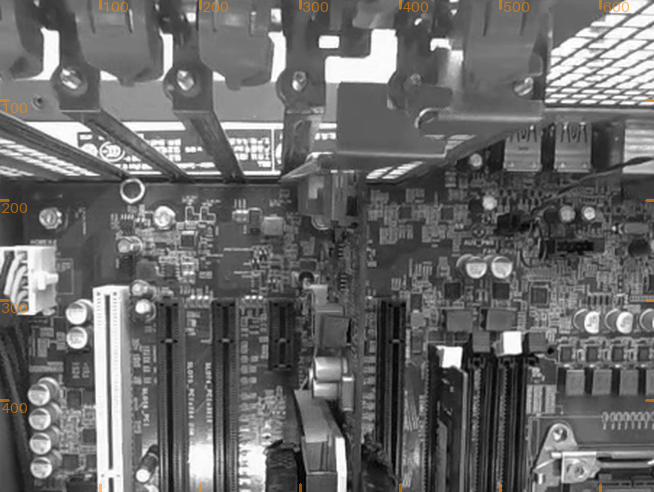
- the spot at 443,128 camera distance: 114 millimeters
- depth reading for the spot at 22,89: 106 millimeters
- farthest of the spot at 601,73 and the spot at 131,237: The spot at 131,237
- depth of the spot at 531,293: 220 millimeters
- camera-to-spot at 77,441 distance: 204 millimeters
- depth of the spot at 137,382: 206 millimeters
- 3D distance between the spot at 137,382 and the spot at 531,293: 152 millimeters
